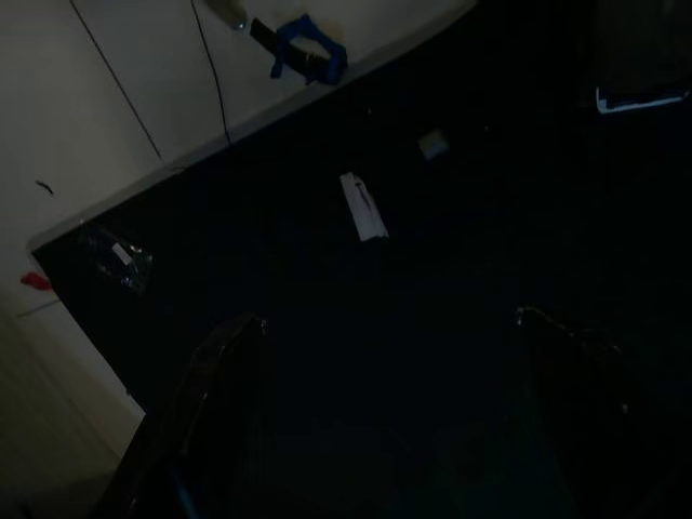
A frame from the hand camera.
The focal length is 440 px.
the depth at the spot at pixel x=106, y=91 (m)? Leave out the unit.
0.62

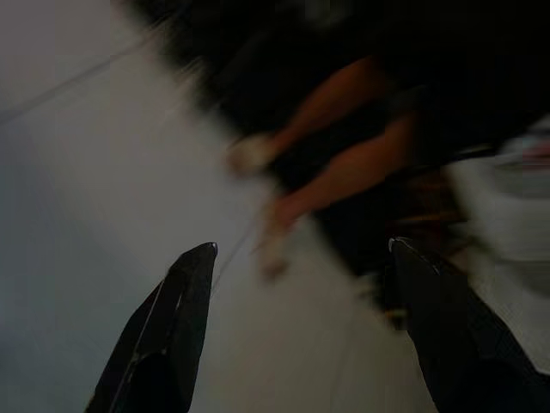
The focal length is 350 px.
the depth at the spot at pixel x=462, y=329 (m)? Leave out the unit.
0.08

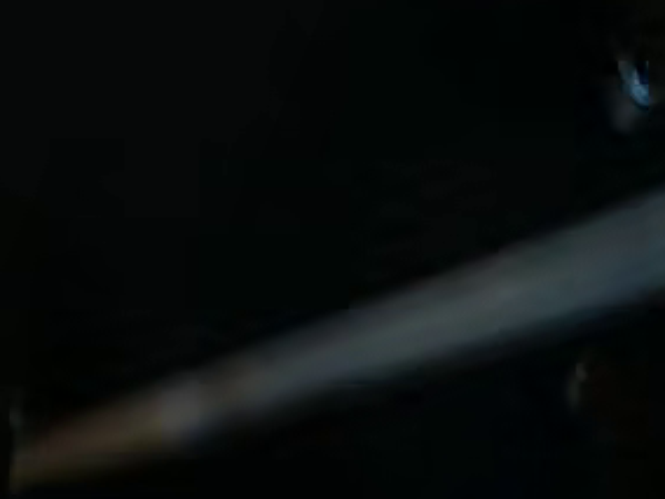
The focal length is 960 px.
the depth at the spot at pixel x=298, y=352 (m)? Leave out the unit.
0.82

